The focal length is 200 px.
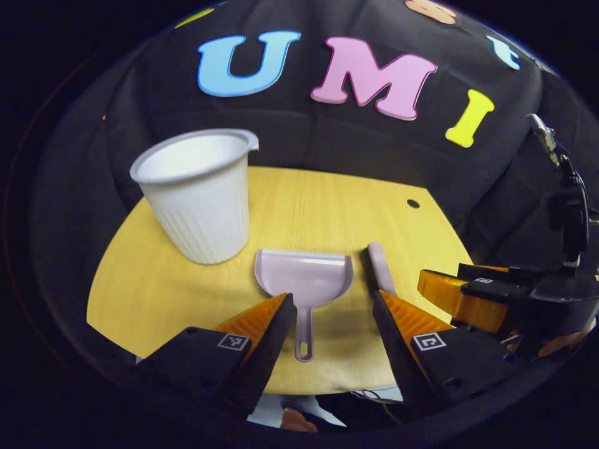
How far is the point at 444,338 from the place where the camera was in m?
0.059

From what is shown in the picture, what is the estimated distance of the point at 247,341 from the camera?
0.253 feet

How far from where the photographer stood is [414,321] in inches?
3.44

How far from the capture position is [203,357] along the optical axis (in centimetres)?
5.9

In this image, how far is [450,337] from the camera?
0.188 ft

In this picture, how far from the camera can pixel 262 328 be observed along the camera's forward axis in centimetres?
9.7
